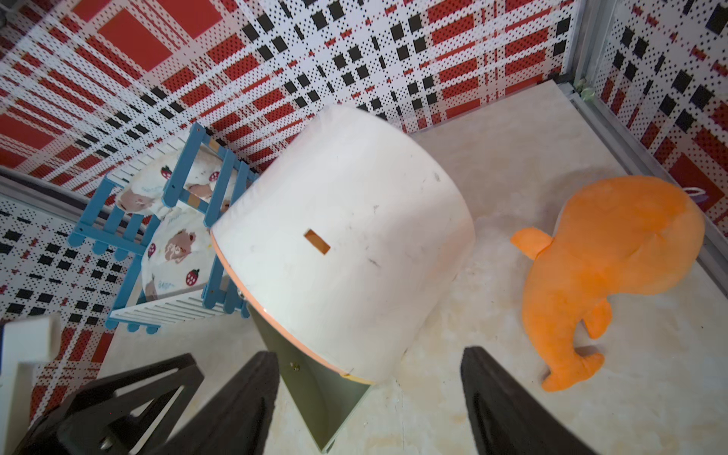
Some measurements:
Align with the orange toy at (614, 267): left or right? -> right
how far do the fingers have to go forward to get to the orange toy at (614, 267)
I need it in centimeters. A rough figure will do. -> 14
